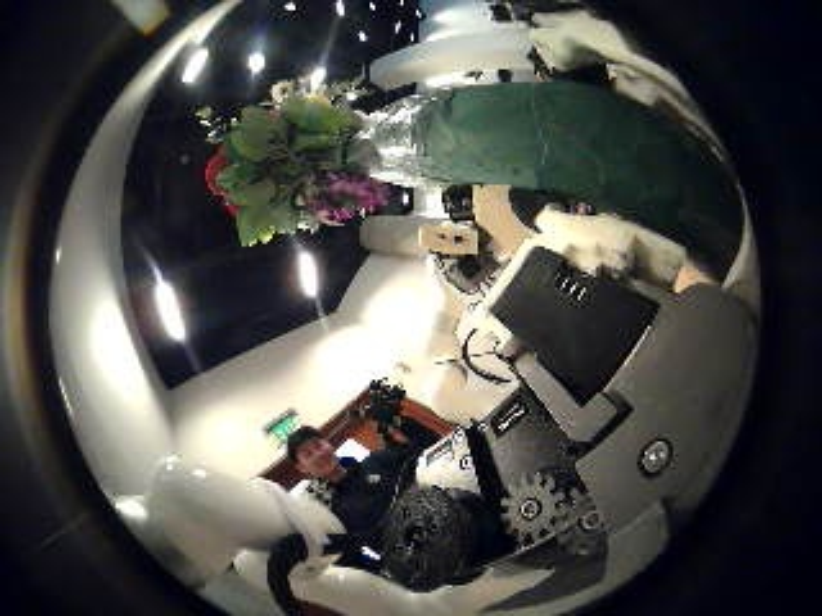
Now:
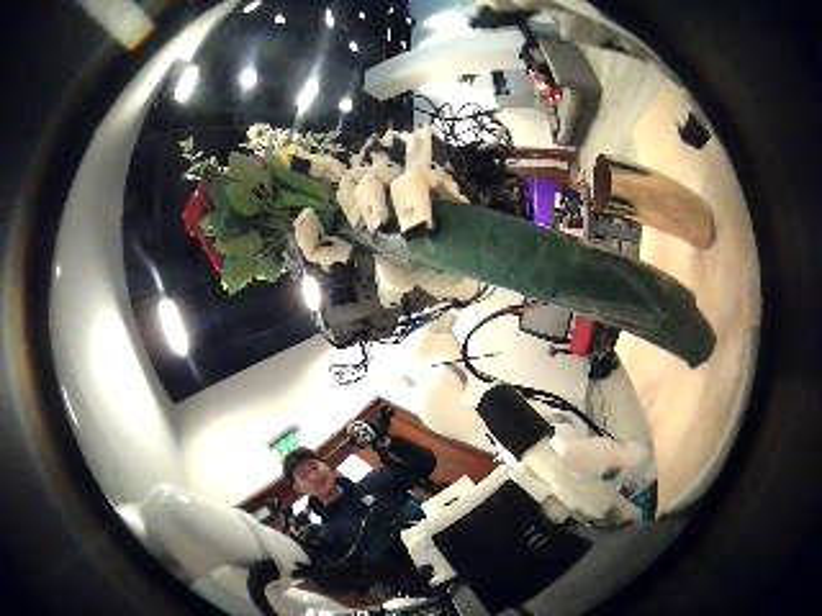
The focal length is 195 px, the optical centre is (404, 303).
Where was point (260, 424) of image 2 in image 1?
[258, 408]
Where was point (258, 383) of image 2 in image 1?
[256, 367]
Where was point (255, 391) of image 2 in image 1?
[254, 375]
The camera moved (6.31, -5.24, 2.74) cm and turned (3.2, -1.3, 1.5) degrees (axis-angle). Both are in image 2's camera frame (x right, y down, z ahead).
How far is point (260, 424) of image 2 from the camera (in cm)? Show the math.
In image 1: (258, 408)
Lens distortion: too large to triangulate
Estimated depth ~ 179.6 cm
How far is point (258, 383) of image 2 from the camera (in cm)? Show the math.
In image 1: (256, 367)
Lens distortion: too large to triangulate
Estimated depth ~ 237.8 cm
